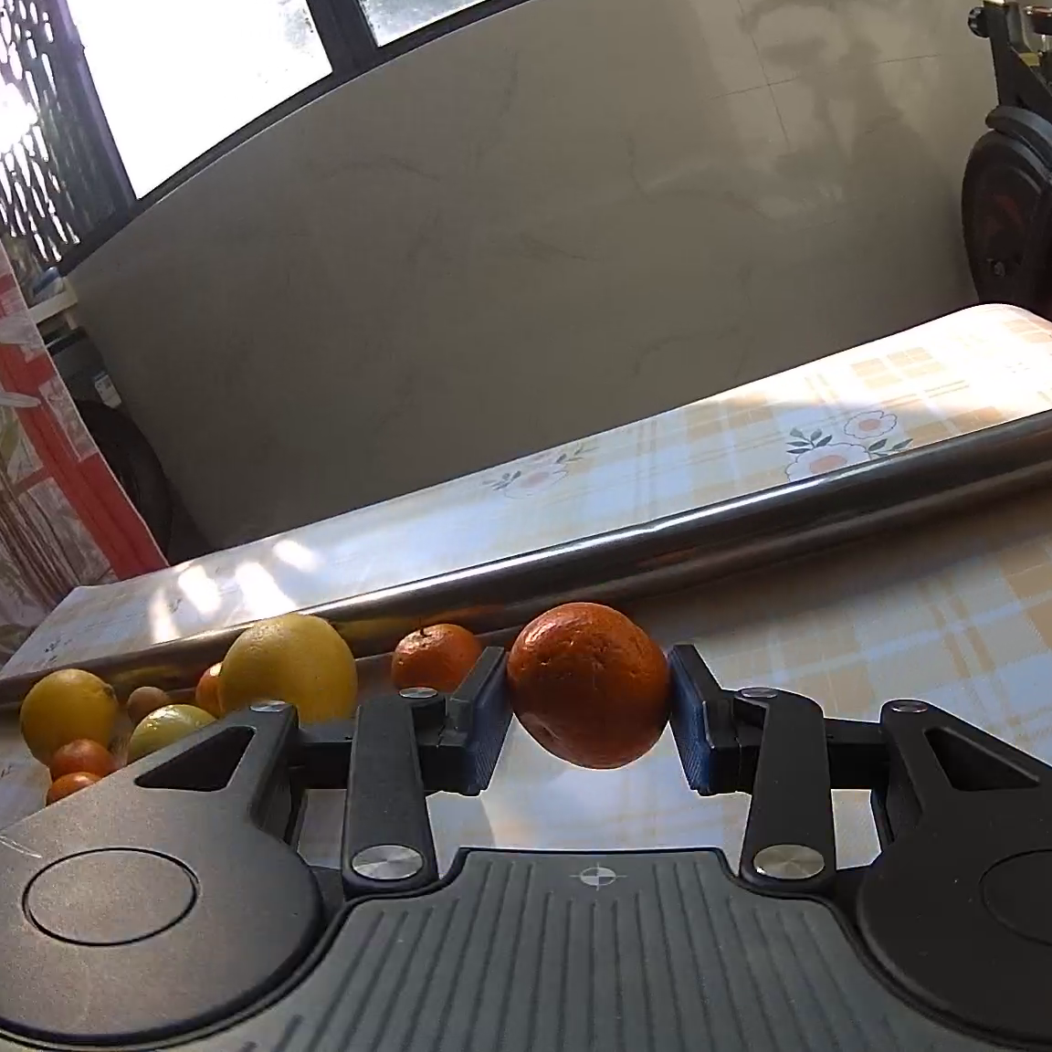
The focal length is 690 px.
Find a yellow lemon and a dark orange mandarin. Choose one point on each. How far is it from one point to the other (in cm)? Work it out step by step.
Yellow lemon: pixel (289, 657), depth ≈ 23.2 cm
Dark orange mandarin: pixel (587, 678), depth ≈ 12.1 cm
Gap in the image plane ≈ 11.4 cm
Depth gap = 23.2 − 12.1 = 11.1 cm
Straight-line distance = √(gap in the image plane² + depth gap²) = √(11.4² + 11.1²) = 15.9 cm
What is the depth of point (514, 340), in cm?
138.0
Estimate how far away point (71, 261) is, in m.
1.37
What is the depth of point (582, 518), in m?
0.34
